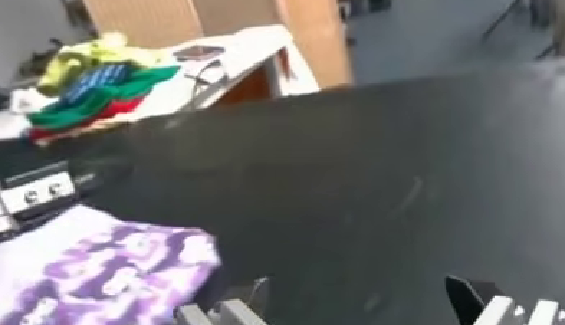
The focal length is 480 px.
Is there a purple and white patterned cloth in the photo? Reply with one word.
Yes
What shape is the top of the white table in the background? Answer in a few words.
Roughly rectangular
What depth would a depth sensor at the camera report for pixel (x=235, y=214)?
47.5 cm
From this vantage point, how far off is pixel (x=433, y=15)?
402.6 cm
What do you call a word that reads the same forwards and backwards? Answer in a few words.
A palindrome
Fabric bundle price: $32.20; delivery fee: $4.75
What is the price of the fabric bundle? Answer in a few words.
$32.20
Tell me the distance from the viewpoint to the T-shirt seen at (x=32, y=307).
37.7 cm
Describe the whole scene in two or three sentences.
A large dark work surface fills most of the view, with a purple and white patterned cloth at the lower left and gripper parts along the edges. Behind it, a white table holds a pile of colorful fabrics, including yellow, green, blue and red, next to some brown panels.
